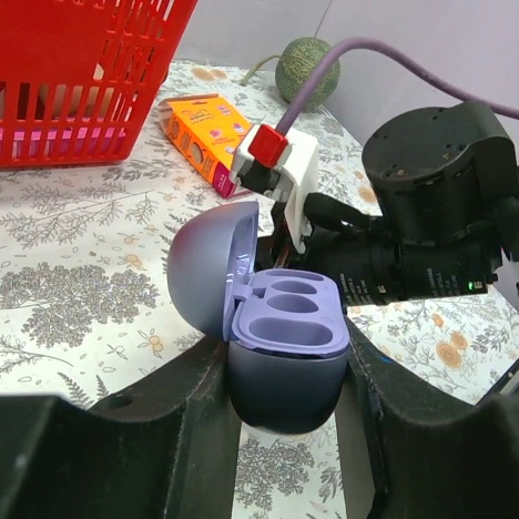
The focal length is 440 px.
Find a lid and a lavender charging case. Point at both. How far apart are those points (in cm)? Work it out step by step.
Lid: pixel (211, 254), depth ≈ 10.0 cm
Lavender charging case: pixel (281, 321), depth ≈ 9.8 cm
Gap across the image ≈ 2.2 cm
Depth gap = 10.0 - 9.8 = 0.2 cm
Distance = sqrt(gap across the image^2 + depth gap^2) = sqrt(2.2^2 + 0.2^2) = 2.2 cm
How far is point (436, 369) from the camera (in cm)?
53.9
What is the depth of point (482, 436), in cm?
4.1
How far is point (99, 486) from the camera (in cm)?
4.7
